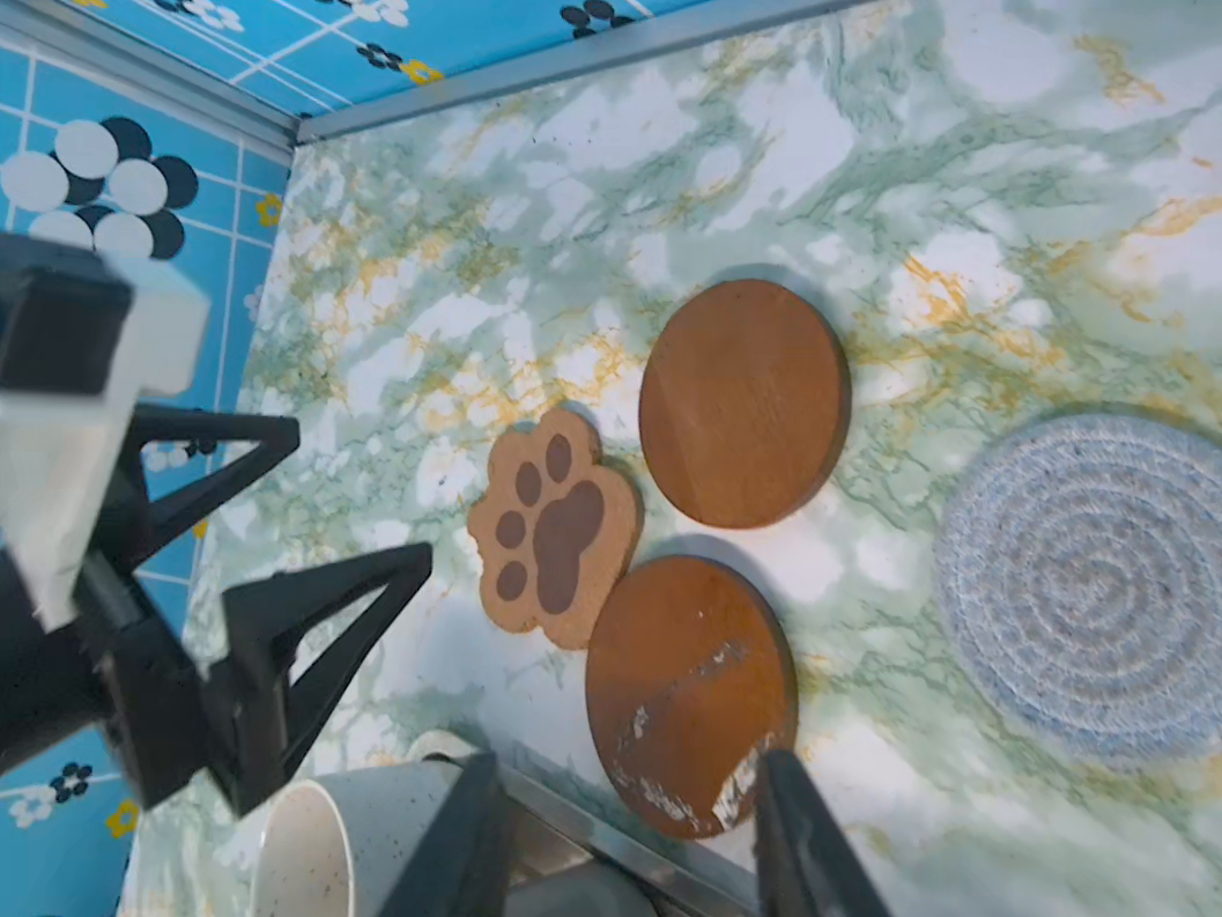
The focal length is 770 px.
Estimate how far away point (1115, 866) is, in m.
0.246
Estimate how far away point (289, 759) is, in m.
0.240
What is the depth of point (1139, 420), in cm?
26.2
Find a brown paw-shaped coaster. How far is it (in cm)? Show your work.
Pixel: (553, 520)
Opposite edges: (516, 631), (588, 425)
Size in the image = sqrt((588 - 516)^2 + (631 - 425)^2) = 218 px
Physical size: about 11.3 cm
Distance from the camera = focal length * physical size / size in the image = 770 * 11.3 / 218 = 39.9 cm
